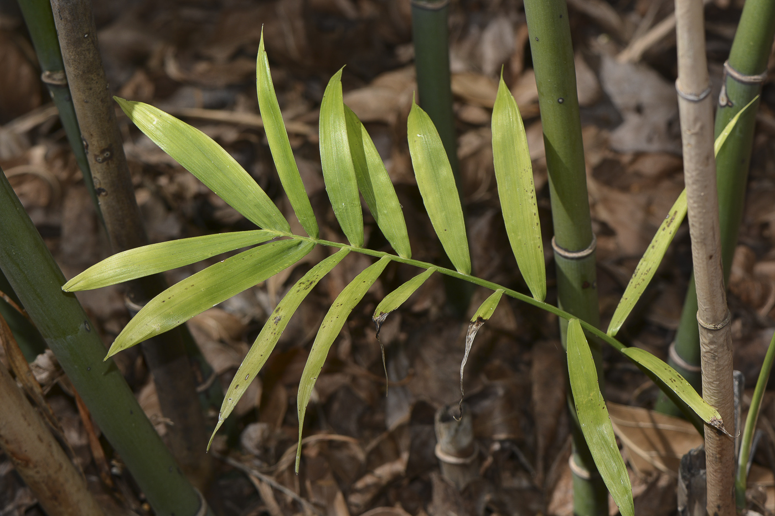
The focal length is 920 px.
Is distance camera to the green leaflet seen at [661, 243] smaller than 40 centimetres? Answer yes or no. No.
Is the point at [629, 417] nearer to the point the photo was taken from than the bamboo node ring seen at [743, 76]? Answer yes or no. No.
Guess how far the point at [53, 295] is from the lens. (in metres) About 0.53 metres.
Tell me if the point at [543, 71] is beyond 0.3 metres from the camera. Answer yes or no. Yes.
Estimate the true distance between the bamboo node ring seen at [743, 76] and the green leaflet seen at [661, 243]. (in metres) About 0.12 metres.
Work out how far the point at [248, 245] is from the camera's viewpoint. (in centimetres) About 52 centimetres.
